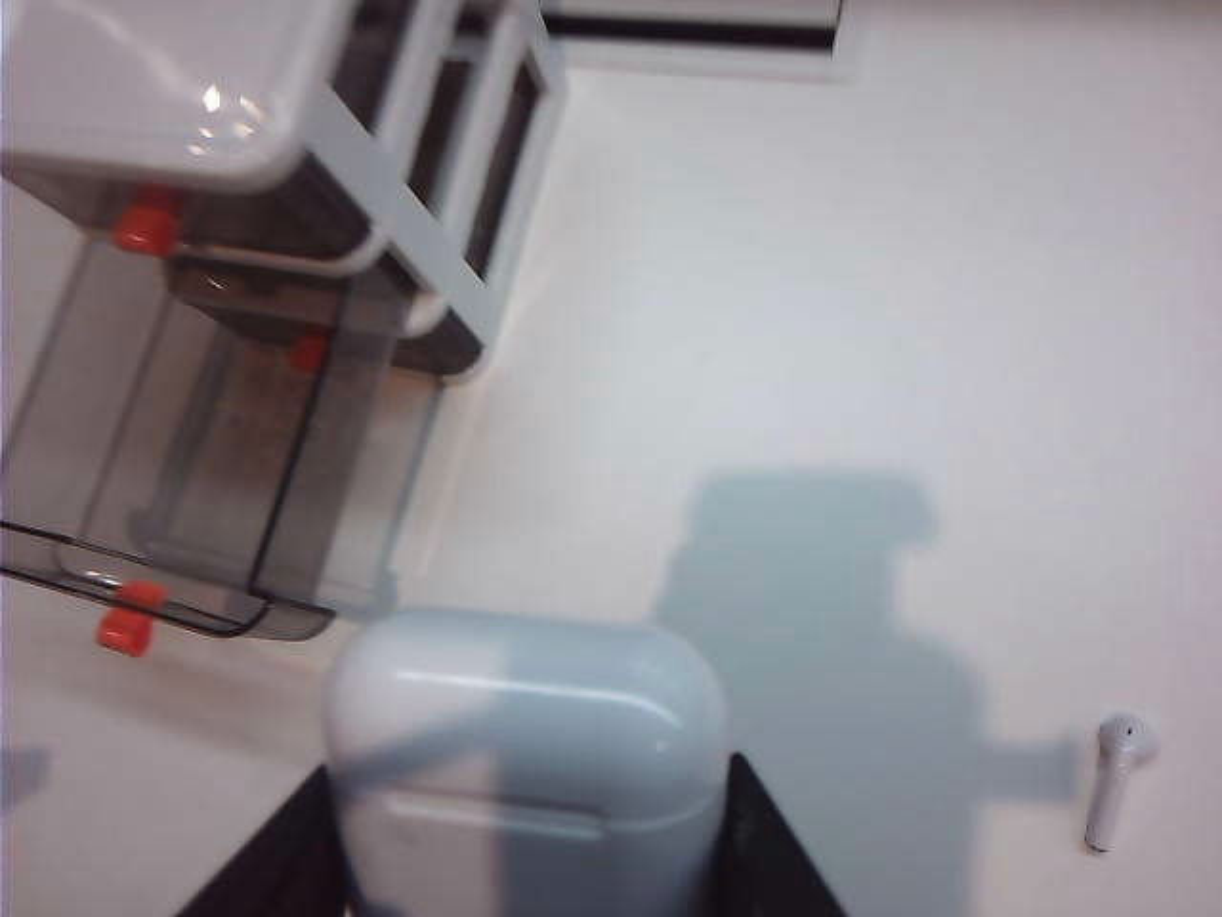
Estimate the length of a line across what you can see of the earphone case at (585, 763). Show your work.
Physical size ≈ 4.0 cm
Opposite edges: (327, 763), (726, 763)
Size in pixels = 726 - 327 = 399 px
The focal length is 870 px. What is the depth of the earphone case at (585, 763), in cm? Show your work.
Depth = focal length · physical size / size in pixels = 870 · 4.0 / 399 = 8.7 cm
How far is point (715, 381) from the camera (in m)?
0.36
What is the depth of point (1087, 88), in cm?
35.9
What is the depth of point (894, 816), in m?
0.30
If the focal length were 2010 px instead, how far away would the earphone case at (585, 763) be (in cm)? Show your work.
Depth = focal length · physical size / size in pixels = 2010 · 4.0 / 399 = 20.2 cm
